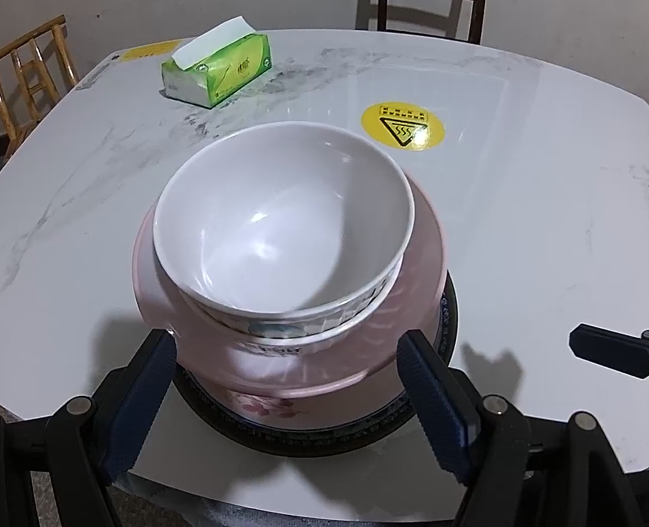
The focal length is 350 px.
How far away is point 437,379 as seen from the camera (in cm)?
9.1

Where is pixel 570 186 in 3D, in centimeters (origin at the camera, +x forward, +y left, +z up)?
(32.8, -29.2, 8.3)

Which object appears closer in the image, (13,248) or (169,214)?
(169,214)

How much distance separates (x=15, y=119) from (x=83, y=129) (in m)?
1.512

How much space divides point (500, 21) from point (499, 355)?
127.1cm

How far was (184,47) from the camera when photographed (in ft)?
1.162

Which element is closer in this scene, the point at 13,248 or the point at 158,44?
the point at 13,248

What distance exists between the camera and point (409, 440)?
0.661 feet

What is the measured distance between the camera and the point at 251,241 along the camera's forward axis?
0.195 meters

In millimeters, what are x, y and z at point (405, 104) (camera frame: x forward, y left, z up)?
(402, -107, 198)

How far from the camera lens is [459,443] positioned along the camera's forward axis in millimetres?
70

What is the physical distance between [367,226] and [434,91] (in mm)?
355

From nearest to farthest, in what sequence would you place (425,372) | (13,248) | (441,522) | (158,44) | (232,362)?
1. (425,372)
2. (232,362)
3. (441,522)
4. (13,248)
5. (158,44)

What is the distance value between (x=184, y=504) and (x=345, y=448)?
14.4 cm

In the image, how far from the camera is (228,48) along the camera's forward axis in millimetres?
382

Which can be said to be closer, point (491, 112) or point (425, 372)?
point (425, 372)

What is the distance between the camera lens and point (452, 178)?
32.7 centimetres

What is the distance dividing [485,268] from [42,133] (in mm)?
652

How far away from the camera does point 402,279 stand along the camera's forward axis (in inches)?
5.99

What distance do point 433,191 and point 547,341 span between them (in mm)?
172

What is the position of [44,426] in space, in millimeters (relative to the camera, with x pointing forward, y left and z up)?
(59, 68, -43)

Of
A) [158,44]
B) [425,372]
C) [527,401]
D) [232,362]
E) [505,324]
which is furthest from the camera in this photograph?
[158,44]

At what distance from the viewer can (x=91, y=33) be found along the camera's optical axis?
0.917 m
